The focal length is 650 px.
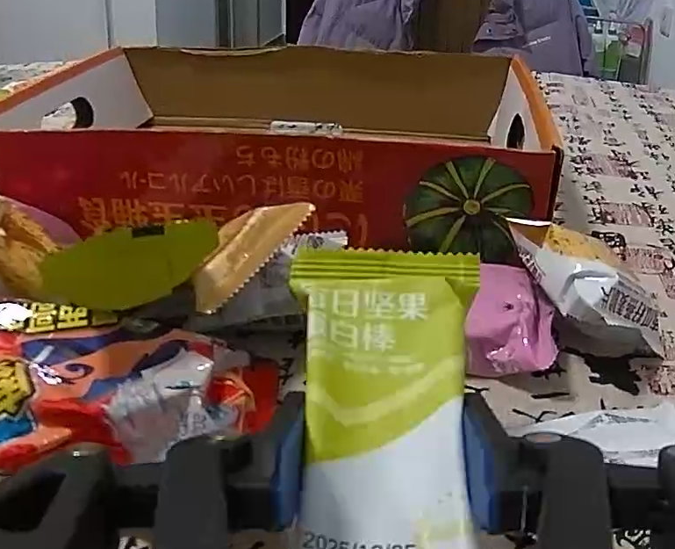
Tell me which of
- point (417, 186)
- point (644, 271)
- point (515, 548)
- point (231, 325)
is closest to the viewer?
point (515, 548)

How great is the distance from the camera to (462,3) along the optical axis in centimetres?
121.2

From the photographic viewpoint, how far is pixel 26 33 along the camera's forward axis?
2796mm

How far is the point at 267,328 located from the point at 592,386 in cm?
13.4

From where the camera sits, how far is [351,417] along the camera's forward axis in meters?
0.135

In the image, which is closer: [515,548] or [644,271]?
[515,548]

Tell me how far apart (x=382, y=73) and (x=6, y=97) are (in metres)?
0.273

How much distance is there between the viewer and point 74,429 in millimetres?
178

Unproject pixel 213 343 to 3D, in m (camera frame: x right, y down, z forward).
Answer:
(-0.042, 0.023, 0.221)

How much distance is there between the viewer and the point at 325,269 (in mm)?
171

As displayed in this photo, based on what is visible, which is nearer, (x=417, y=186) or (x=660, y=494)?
(x=660, y=494)

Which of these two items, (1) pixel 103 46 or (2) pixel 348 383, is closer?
(2) pixel 348 383

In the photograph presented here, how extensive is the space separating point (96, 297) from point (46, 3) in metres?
3.123

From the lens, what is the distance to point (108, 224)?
1.062 ft

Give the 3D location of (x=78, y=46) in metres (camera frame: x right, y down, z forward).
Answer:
(-1.248, -1.069, 2.807)

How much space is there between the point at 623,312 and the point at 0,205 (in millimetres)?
252

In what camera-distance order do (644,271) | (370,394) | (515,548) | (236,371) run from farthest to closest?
1. (644,271)
2. (236,371)
3. (515,548)
4. (370,394)

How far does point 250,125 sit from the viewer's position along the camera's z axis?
51.8 centimetres

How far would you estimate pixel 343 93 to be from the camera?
0.494 metres

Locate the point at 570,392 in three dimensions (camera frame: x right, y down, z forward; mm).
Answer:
(89, 46, 238)

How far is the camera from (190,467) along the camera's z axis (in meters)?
0.087

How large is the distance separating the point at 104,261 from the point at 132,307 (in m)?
0.028

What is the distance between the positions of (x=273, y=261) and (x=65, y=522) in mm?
196
